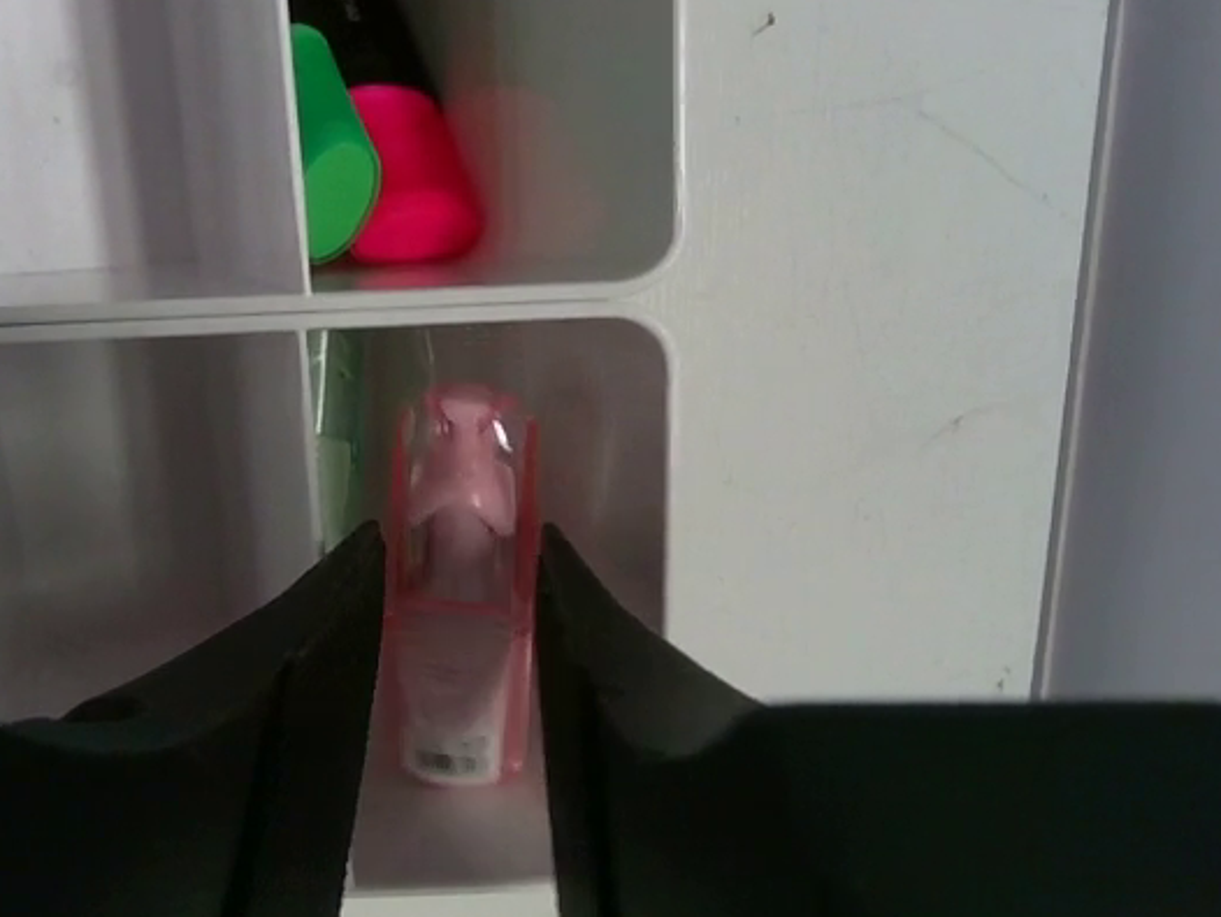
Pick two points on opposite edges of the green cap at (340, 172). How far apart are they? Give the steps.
True span ≈ 3.3 cm
Edges: (331, 49), (346, 248)
Span in the image = √((346 − 331)² + (248 − 49)²) = 200 px
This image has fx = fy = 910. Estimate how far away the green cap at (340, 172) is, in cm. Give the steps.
Distance from the camera = focal length × true span ÷ span in the image = 910 × 3.3 ÷ 200 = 15.0 cm
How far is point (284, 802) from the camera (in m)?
0.077
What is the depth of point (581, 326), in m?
0.144
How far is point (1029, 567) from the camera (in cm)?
39.4
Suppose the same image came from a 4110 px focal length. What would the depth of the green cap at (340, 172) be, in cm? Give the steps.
Distance from the camera = focal length × true span ÷ span in the image = 4110 × 3.3 ÷ 200 = 67.8 cm
